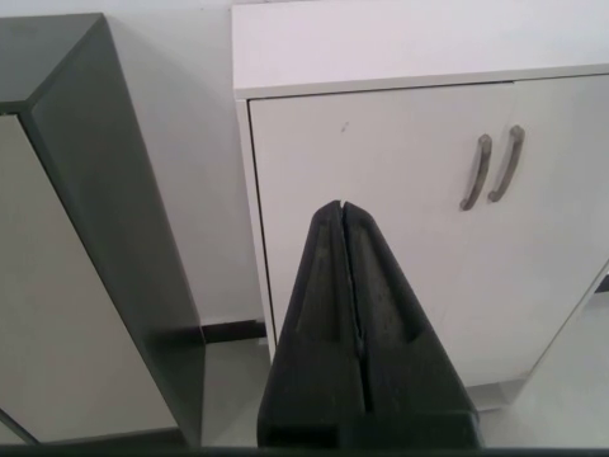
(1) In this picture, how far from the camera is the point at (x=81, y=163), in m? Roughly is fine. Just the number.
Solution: 0.40
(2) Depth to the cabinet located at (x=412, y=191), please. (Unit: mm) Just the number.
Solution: 417
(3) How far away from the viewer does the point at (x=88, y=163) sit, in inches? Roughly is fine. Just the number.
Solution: 17
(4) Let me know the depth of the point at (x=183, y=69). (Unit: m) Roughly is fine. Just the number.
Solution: 0.57
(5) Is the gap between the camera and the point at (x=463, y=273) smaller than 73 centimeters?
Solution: yes
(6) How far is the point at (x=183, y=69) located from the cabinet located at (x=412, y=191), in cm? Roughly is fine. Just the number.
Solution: 36
